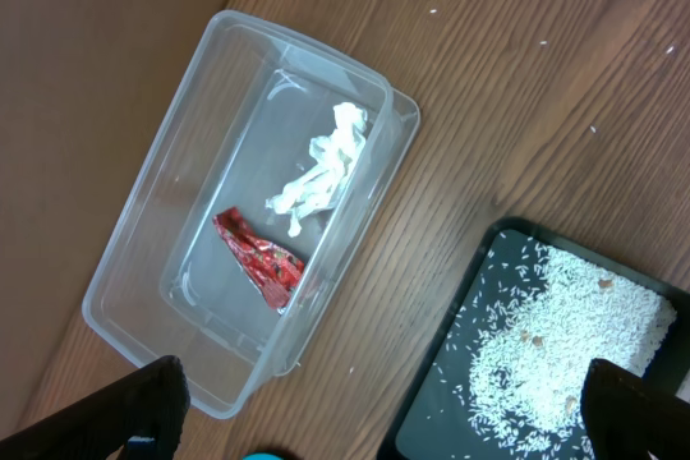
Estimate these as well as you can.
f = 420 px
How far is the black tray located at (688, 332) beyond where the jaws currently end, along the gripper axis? 20.4 centimetres
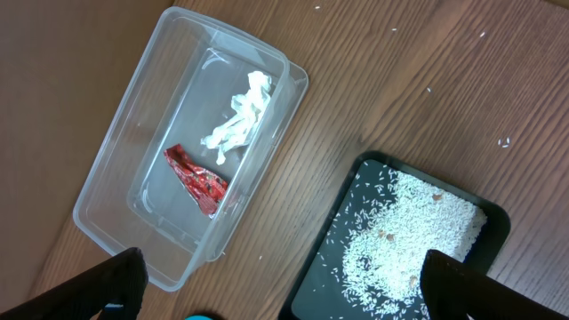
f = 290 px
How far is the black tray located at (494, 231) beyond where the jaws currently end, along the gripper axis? 20.6 centimetres
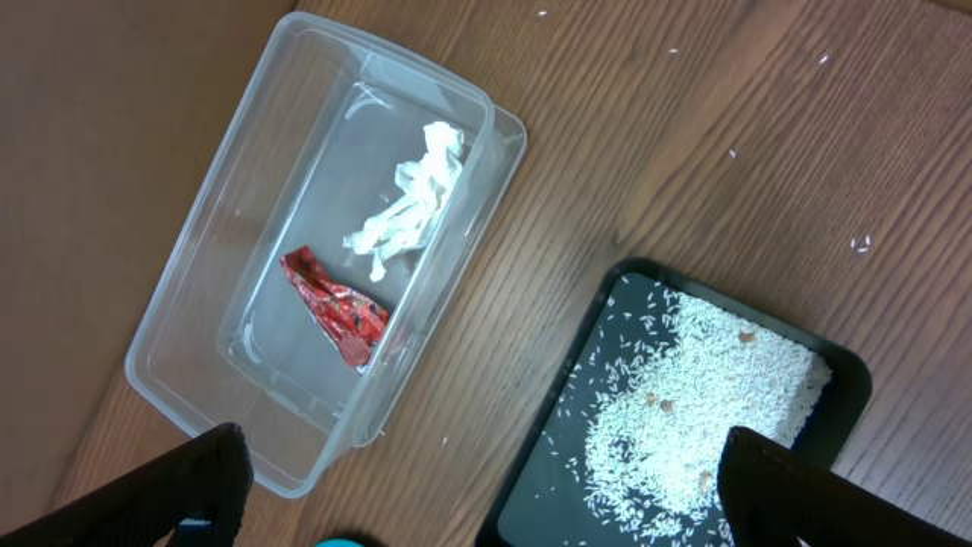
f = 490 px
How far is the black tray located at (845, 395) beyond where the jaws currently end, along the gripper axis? 20.5 centimetres
